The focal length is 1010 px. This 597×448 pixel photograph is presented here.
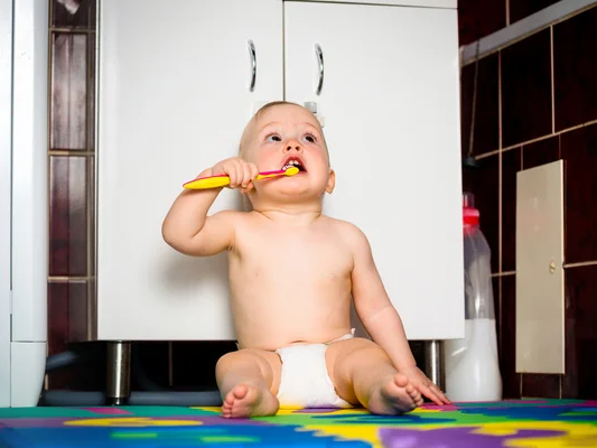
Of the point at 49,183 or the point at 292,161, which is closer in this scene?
the point at 292,161

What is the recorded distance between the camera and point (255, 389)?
1.10 m

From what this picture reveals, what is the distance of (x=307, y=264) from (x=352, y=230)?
102 millimetres

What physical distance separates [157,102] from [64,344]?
550 mm

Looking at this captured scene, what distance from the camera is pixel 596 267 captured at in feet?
5.43

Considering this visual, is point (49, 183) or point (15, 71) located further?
point (49, 183)

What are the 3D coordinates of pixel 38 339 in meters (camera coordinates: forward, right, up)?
(1.44, -0.37, -0.17)

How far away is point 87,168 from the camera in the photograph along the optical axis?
1.62 metres

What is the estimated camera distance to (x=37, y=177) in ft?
4.77

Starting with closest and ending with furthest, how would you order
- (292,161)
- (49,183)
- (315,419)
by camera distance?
(315,419), (292,161), (49,183)

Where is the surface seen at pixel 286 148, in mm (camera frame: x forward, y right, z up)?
(1412, -17, 106)

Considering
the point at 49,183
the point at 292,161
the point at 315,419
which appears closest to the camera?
the point at 315,419

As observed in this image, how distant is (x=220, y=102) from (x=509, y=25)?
80 cm

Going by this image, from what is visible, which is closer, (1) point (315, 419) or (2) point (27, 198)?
(1) point (315, 419)

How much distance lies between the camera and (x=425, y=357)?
65.3 inches

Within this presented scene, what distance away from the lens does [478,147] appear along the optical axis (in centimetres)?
206

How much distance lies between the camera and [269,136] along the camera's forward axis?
4.73 ft

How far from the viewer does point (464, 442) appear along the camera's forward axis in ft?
2.97

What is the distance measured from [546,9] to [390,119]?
445 millimetres

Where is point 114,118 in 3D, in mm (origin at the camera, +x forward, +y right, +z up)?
(1512, -275, 158)

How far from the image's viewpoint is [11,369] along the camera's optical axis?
142 cm

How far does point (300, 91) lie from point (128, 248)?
361mm

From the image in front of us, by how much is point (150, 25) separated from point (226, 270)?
1.28ft
